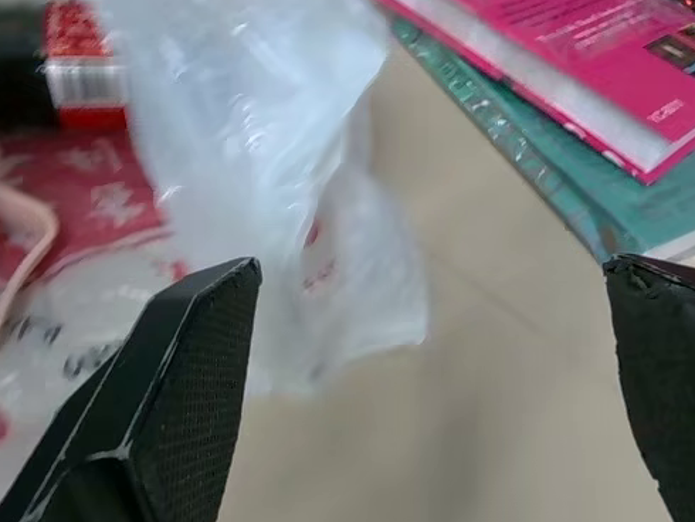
camera to the spot at (84, 447) longer than camera to the teal book at (671, 196)? Return a boolean.
false
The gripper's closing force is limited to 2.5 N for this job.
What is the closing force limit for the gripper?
2.5 N
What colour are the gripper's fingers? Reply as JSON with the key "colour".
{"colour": "black"}
Which object, the spot at (471, 91) or the spot at (501, 260), has more distance to the camera?
the spot at (471, 91)
depth from camera for the spot at (508, 230)
~29.3 cm
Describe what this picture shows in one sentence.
Two black gripper fingers reach over a beige tiled surface, with crumpled white plastic bags and red packaging on the left and a pink book on top of a teal one at the upper right.
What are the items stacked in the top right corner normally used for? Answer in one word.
Reading
